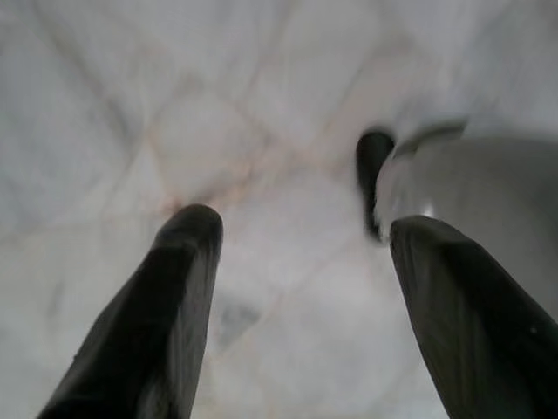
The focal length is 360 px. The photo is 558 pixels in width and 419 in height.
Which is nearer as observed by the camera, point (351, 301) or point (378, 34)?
point (378, 34)

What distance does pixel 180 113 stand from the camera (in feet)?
2.028

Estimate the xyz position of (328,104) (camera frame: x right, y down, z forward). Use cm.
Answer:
(7.7, -17.4, 58.8)

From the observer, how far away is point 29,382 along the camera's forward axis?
0.843 m

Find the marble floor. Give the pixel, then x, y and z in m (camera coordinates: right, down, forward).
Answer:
(261, 104), at (-0.035, -0.178, 0.600)

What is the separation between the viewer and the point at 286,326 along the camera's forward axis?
690mm

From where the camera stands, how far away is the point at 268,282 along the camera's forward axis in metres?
0.672

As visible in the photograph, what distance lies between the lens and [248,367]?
0.722 meters

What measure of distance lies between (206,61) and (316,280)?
435 mm

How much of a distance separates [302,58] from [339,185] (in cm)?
22.0

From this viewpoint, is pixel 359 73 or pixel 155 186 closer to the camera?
pixel 359 73

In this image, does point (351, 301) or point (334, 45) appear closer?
point (334, 45)

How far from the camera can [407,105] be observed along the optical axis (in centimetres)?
57.7

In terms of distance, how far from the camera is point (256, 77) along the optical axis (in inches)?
23.28

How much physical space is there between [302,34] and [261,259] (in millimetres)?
396

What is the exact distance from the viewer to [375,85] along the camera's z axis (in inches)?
22.61

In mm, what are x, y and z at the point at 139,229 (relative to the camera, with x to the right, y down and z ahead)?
(-272, 38, 676)

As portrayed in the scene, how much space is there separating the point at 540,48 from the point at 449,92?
0.145 meters
